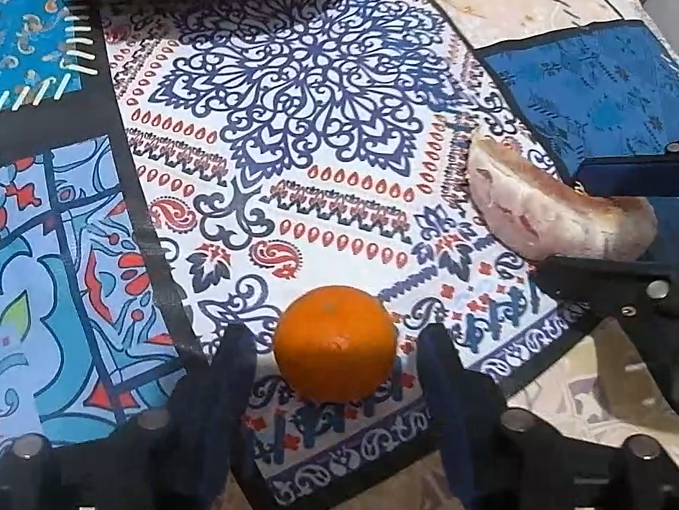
Query: If the curved pink-and-cream fruit wedge tows the orange near x=335, y=342 behind it, which way is the pair heading in the image, right or left?
Result: right
Query: Suppose something hits the orange near x=335, y=342 on the side next to the curved pink-and-cream fruit wedge. Does the orange near x=335, y=342 move right or left in the image?
Result: left
